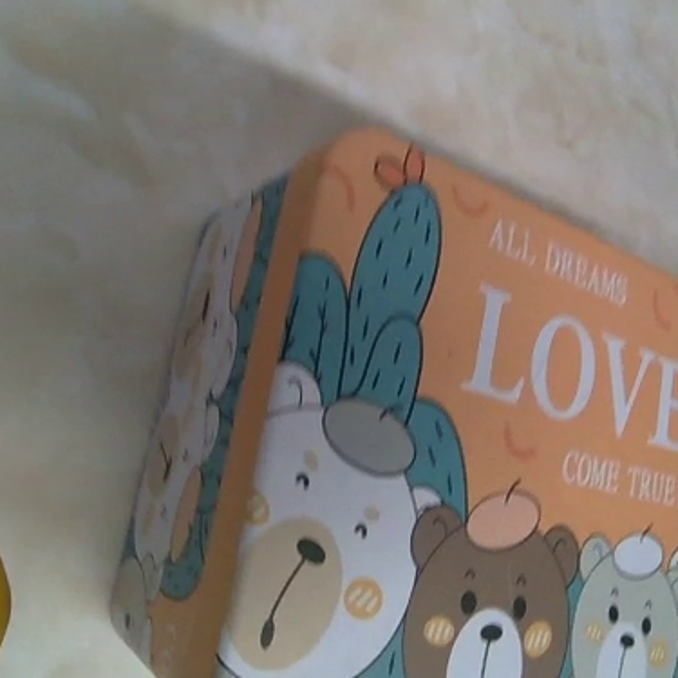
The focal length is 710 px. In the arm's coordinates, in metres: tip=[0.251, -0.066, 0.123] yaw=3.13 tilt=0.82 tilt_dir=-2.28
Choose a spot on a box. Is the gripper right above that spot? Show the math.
Box: at (451, 483)
Spot straight below the gripper: (216, 530)
Offset right in the picture ≈ 0.050 m
Offset up in the picture ≈ 0.008 m
Picture right, in the arm's axes = (cos(yaw), sin(yaw)) = (cos(3.13), sin(3.13)) = (-1.000, 0.012)
Picture up, in the arm's axes = (-sin(yaw), cos(yaw)) = (-0.012, -1.000)
Move = offset right * picture right + offset up * picture up = 0.050 * (-1.000, 0.012) + 0.008 * (-0.012, -1.000) = (-0.050, -0.007) m
New position = tip + move = (0.251, -0.066) + (-0.050, -0.007) = (0.201, -0.073) m
Length of the move = sqrt((-0.050)^2 + (-0.007)^2) = 0.050 m
Lined up (within 0.02 m)? 0.050 >= 0.02, so no
